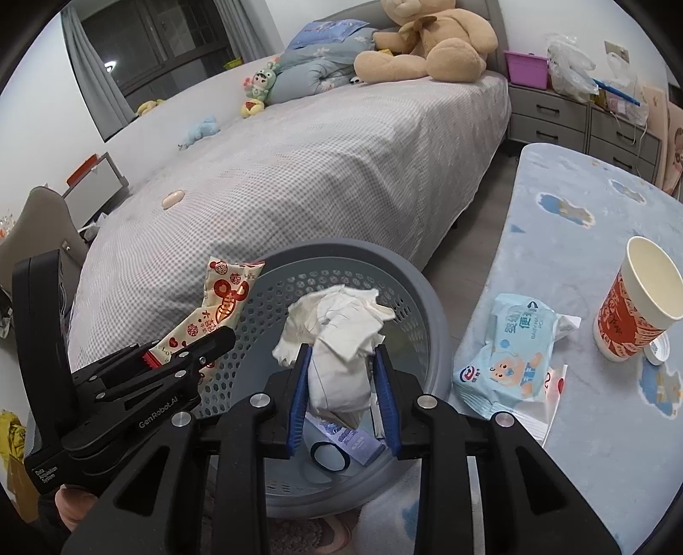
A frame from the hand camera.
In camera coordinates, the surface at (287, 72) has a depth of 111 cm.
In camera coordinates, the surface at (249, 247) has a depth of 30 cm.
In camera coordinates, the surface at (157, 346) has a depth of 15 cm.
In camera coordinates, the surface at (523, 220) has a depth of 24 cm.
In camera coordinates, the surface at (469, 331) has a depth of 19 cm.
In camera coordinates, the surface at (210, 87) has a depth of 118 cm.
